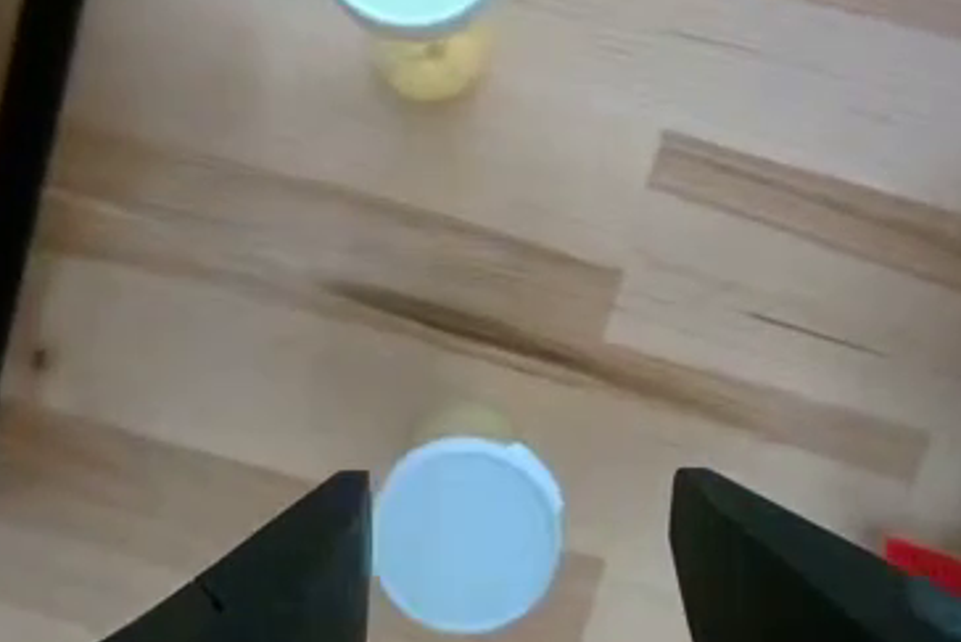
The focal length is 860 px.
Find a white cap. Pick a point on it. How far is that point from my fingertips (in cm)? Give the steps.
Where the fingertips would meet: at (541, 515), depth ~ 10.9 cm
White cap: at (468, 519), depth ~ 11.2 cm
Ahead = object depth - fingertip depth = 11.2 - 10.9 = 0.3 cm
Right of the fingertips ~ -0.9 cm
Down from the fingertips ~ 0.1 cm
Straight-line distance = sqrt(ahead**2 + right**2 + down**2) = sqrt(0.3**2 + (-0.9)**2 + 0.1**2) = 1.0 cm
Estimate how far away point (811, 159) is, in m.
0.17
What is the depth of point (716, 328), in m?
0.17
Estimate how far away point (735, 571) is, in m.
0.09
